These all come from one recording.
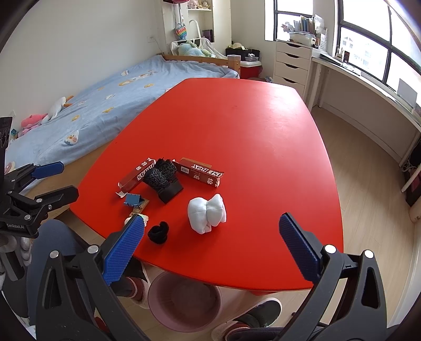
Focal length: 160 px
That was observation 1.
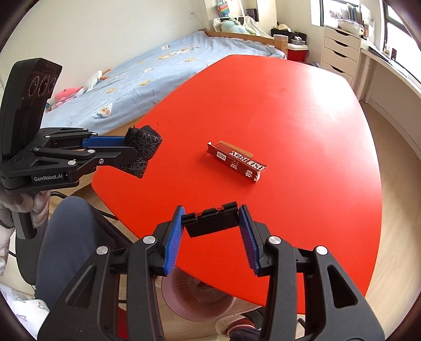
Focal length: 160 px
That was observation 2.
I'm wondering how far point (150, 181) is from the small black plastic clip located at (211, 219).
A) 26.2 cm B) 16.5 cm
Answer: B)
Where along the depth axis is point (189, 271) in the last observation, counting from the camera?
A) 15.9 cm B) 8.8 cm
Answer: A)
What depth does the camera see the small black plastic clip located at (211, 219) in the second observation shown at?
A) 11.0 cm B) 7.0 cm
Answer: A)
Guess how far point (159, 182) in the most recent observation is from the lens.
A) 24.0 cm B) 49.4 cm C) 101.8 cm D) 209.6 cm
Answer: A)
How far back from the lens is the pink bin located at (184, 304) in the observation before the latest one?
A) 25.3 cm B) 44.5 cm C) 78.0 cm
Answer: B)
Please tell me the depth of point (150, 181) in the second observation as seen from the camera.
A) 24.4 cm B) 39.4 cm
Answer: A)
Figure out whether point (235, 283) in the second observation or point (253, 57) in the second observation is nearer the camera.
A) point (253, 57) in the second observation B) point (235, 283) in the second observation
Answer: B)
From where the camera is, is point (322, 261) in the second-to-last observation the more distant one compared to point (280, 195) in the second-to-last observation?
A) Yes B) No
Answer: B)
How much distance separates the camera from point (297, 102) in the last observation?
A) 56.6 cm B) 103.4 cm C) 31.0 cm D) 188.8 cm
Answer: C)
